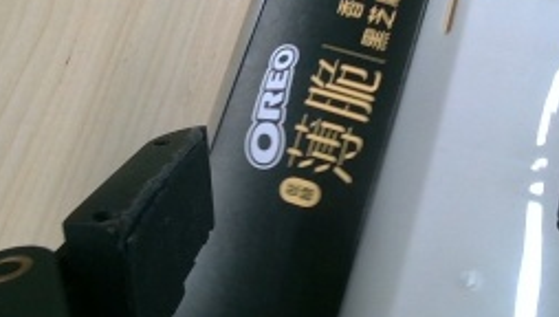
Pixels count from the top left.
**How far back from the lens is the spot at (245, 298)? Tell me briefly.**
14.5 cm, roughly.

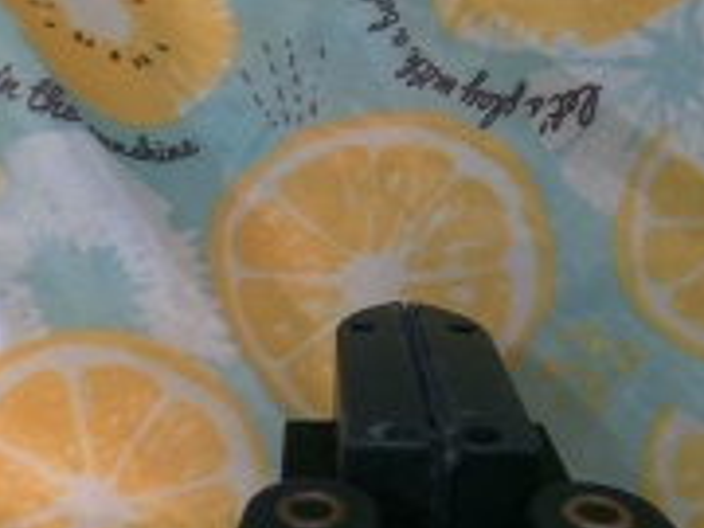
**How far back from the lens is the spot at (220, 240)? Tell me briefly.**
12.1 cm, roughly.

